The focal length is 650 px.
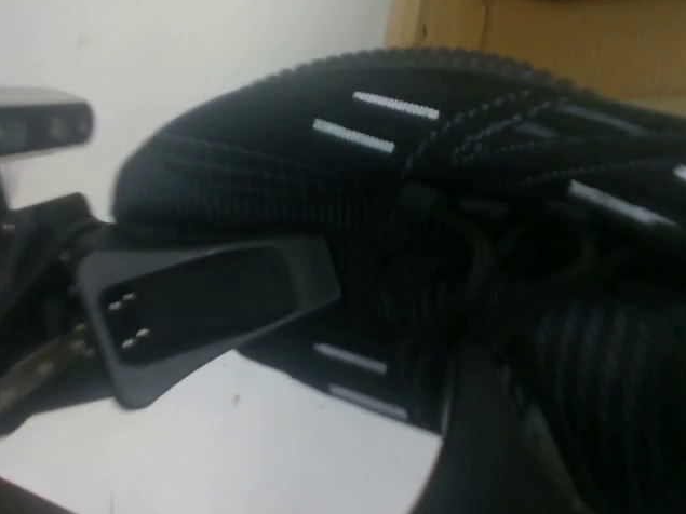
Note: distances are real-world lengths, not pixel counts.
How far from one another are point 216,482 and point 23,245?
348 mm

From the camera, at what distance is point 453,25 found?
42.4 centimetres

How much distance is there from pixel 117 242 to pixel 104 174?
0.477 m

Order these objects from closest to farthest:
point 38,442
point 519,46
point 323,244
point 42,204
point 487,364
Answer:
1. point 487,364
2. point 323,244
3. point 42,204
4. point 519,46
5. point 38,442

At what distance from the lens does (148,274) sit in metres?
0.195

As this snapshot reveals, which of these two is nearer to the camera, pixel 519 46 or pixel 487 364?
pixel 487 364

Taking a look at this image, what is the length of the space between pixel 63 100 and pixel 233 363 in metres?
0.301

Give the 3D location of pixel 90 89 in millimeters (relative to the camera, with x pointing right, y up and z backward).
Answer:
(-261, 173, -675)

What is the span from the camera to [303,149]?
0.179 m

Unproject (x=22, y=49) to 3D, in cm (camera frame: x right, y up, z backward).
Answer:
(-36.8, 23.9, -74.9)

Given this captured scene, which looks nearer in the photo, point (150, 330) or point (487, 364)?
point (487, 364)

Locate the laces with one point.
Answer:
(473, 242)

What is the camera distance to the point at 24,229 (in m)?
0.206

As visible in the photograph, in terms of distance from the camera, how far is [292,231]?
0.621ft

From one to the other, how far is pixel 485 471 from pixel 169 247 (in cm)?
13.9

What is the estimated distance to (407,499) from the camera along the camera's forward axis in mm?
427

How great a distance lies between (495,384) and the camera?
96mm

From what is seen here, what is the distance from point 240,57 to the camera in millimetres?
584
